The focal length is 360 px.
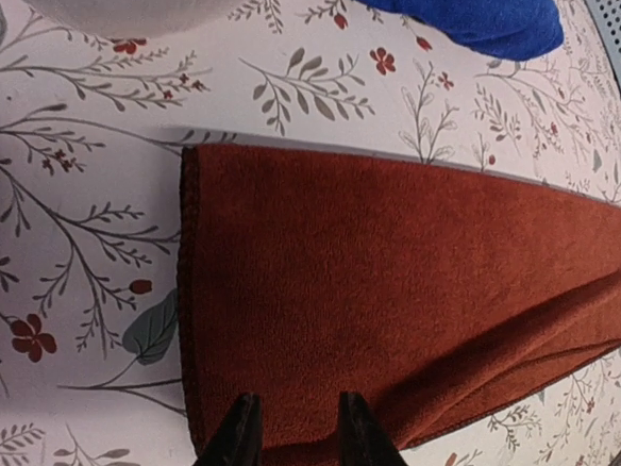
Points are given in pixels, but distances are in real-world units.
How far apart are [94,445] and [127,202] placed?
0.097 metres

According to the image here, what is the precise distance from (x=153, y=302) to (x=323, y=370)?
0.240 ft

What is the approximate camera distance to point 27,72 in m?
0.108

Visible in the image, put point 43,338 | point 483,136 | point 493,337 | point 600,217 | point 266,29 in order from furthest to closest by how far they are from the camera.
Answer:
point 600,217
point 483,136
point 493,337
point 266,29
point 43,338

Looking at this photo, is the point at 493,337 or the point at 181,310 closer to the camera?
the point at 181,310

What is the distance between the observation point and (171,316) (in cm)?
12.6

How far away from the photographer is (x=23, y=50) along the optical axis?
10.7 cm

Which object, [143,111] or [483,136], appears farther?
[483,136]

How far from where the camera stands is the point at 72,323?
0.364 ft

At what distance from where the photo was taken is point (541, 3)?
154 mm

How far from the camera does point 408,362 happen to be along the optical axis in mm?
161

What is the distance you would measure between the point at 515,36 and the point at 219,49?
0.169 meters

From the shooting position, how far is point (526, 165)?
21.8cm

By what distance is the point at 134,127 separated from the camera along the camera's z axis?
0.126 meters

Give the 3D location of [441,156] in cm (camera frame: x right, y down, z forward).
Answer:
(7.1, -4.1, 18.4)

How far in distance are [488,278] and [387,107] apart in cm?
10.8

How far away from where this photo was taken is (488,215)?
0.617ft

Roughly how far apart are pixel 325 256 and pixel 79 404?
0.116m

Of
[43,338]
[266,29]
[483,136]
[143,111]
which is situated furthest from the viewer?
[483,136]

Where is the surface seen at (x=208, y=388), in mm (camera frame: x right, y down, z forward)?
(-38, 59, 125)

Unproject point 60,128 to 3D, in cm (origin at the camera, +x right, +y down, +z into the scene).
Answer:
(-9.7, -4.0, 11.4)

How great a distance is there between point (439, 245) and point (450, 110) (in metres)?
0.082

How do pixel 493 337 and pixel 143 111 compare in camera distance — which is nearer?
pixel 143 111
